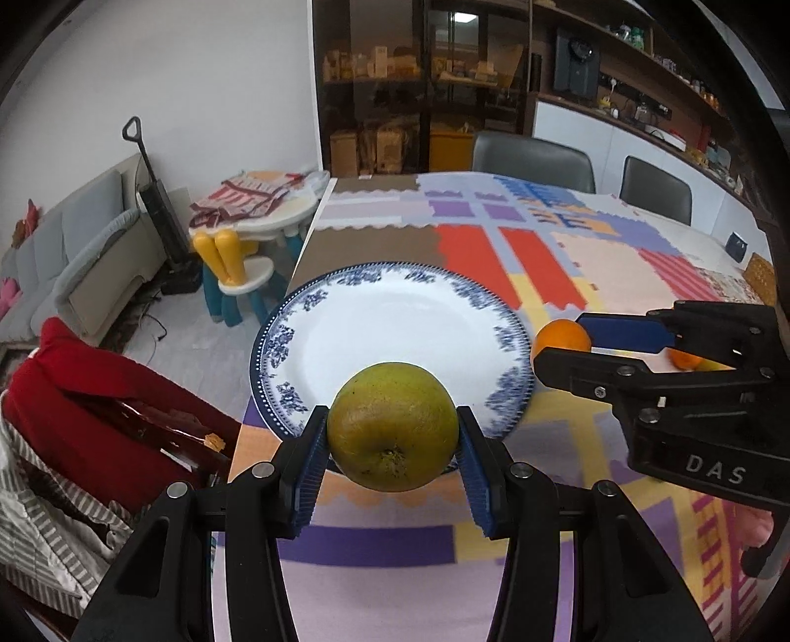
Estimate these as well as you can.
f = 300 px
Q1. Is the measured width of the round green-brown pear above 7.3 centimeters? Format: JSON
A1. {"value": false}

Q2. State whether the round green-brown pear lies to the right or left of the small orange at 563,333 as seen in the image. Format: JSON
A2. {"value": "left"}

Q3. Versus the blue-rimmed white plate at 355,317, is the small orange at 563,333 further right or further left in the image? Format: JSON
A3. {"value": "right"}

